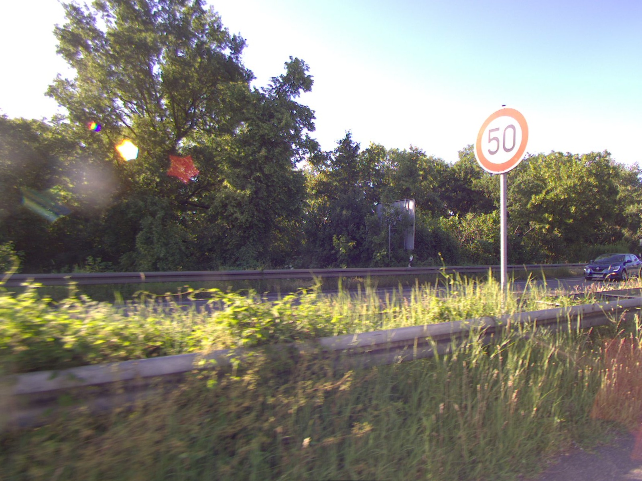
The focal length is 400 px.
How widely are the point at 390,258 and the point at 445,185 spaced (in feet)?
149

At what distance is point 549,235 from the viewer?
27704 millimetres

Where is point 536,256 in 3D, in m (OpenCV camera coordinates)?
(15.42, 1.10, 27.24)

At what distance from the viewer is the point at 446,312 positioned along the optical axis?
415cm

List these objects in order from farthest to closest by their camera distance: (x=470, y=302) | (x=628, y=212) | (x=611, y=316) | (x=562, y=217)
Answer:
(x=628, y=212), (x=562, y=217), (x=611, y=316), (x=470, y=302)

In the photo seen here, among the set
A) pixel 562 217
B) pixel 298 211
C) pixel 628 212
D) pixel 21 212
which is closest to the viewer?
pixel 298 211

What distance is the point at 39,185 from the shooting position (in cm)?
2534

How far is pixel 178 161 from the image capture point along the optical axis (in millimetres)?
25985

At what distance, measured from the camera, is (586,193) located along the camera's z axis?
1091 inches

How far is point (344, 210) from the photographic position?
18.7 metres

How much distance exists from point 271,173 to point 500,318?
18435mm

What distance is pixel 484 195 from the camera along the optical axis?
2029 inches

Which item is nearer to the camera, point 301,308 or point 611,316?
point 611,316

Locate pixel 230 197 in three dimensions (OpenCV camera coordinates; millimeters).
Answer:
(-4555, -2112, 20346)

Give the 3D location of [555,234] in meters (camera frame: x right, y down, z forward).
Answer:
(17.01, -0.43, 27.47)

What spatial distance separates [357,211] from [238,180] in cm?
649

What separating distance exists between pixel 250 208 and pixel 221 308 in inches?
440

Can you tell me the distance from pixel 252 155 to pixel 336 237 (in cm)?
648

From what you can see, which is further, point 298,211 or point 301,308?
point 298,211

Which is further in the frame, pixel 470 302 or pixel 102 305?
pixel 102 305

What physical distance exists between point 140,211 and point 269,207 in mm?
6644

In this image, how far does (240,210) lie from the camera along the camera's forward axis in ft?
67.1

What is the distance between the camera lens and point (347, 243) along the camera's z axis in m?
17.5
